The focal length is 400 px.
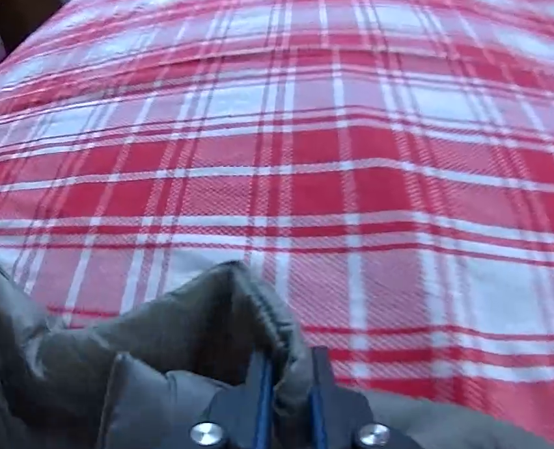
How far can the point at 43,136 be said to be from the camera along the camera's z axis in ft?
1.097

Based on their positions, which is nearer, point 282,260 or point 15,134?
point 282,260

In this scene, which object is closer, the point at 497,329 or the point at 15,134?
the point at 497,329

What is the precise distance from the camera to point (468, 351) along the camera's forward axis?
6.67 inches

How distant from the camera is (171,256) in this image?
0.744ft

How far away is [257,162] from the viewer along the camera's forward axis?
26.6cm

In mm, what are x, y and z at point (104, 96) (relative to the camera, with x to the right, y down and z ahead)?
(-172, -131, 359)

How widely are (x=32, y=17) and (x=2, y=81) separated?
1.536m

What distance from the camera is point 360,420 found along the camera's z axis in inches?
3.20

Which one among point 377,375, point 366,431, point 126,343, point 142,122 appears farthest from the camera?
point 142,122

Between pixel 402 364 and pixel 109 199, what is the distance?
0.217m

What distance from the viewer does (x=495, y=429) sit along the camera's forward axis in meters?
0.127

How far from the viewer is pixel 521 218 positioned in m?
0.214

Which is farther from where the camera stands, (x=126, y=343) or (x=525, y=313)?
(x=525, y=313)

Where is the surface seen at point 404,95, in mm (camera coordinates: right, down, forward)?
(102, -105, 298)

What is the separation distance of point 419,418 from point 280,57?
1.067ft

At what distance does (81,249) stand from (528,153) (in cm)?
32.1

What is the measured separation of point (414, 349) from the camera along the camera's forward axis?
17.5 centimetres

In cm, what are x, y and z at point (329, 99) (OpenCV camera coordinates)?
(4.0, -9.9, 30.2)

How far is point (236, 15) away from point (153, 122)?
8.65 inches

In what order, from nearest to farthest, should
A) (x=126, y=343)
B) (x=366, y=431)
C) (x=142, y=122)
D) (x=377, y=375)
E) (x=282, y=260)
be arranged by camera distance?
(x=366, y=431)
(x=126, y=343)
(x=377, y=375)
(x=282, y=260)
(x=142, y=122)

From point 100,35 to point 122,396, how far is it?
52.5 cm

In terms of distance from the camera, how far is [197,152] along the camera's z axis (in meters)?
0.282
